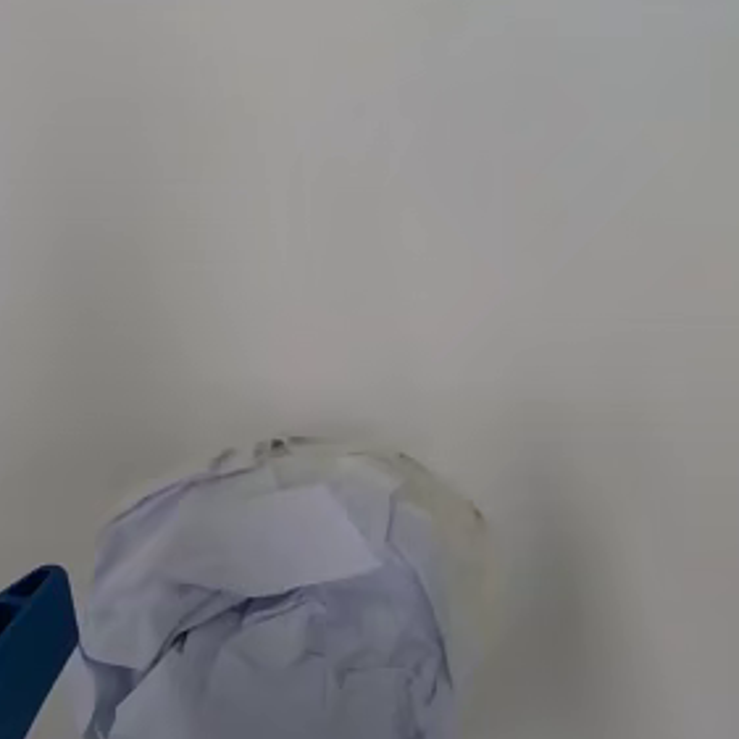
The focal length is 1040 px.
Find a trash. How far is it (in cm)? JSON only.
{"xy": [277, 658], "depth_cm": 15.5}
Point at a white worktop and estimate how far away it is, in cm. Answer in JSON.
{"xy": [632, 290], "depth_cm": 27.0}
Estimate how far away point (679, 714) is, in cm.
21.8
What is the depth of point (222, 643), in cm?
15.6
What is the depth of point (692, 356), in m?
0.262
